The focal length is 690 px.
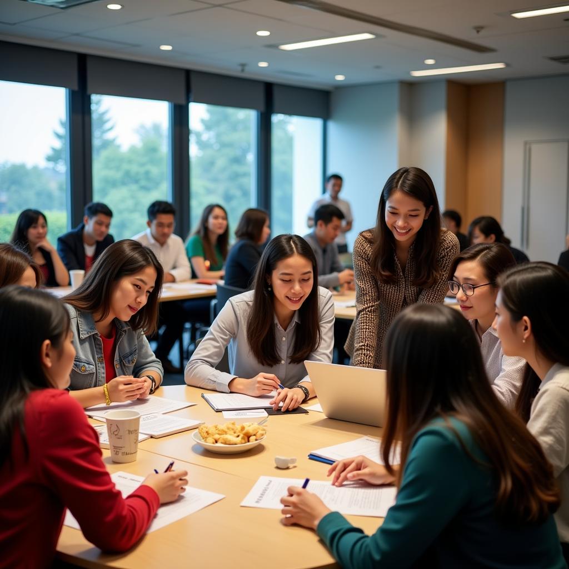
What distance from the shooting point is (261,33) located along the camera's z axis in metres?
5.77

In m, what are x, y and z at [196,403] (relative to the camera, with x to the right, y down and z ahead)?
(-0.30, 0.41, 2.38)

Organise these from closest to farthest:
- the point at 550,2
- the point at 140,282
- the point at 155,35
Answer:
the point at 140,282 < the point at 550,2 < the point at 155,35

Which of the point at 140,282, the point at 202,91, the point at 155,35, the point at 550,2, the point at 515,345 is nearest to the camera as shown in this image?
the point at 515,345

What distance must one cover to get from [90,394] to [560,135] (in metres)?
7.65

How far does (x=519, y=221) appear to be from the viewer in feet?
28.9

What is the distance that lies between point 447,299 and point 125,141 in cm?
378

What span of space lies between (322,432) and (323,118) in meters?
7.59

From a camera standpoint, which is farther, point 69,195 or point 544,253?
point 544,253

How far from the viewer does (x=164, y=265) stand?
5824mm

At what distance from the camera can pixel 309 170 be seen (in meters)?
9.23

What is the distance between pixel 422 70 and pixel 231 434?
6732 millimetres

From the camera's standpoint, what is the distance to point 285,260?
103 inches

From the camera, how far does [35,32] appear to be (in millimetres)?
5766

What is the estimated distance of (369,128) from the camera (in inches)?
351

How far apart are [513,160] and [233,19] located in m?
4.87

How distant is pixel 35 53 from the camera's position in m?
6.16

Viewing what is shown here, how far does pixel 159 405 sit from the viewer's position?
231 cm

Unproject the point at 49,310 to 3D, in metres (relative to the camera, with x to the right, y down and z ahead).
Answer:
(-0.44, 0.05, 1.30)

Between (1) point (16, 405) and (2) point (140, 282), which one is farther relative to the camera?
(2) point (140, 282)

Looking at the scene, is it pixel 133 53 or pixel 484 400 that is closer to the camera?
pixel 484 400

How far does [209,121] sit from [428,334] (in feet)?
22.9

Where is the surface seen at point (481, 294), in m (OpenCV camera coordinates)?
(0.64, 0.03, 2.26)
